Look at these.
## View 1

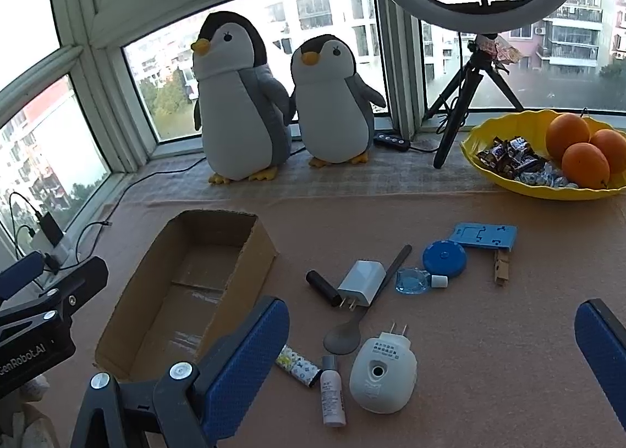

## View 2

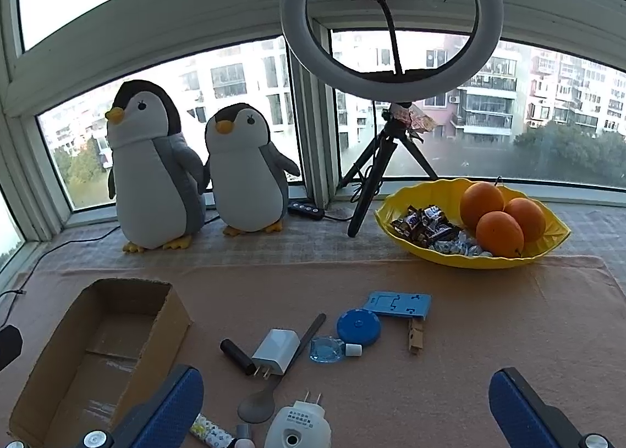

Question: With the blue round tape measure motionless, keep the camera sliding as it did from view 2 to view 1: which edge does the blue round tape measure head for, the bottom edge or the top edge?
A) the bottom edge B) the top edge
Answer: B

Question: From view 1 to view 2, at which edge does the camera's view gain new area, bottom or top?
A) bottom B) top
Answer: B

